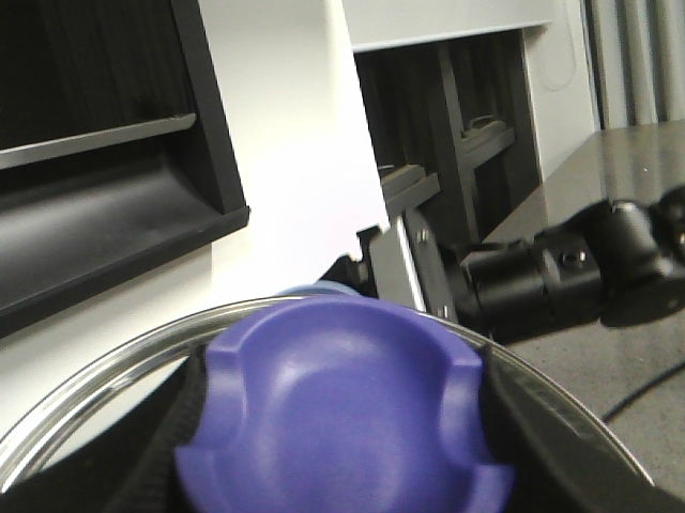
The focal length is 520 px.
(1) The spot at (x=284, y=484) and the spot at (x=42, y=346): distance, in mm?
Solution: About 481 mm apart.
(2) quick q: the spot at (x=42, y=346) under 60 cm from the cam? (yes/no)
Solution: yes
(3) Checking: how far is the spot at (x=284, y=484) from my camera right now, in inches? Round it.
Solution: 3 in.
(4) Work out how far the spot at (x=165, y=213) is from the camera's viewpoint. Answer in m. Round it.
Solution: It's 0.54 m away.
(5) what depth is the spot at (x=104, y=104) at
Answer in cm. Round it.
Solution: Roughly 49 cm from the viewpoint.
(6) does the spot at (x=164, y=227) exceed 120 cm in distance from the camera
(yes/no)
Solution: no
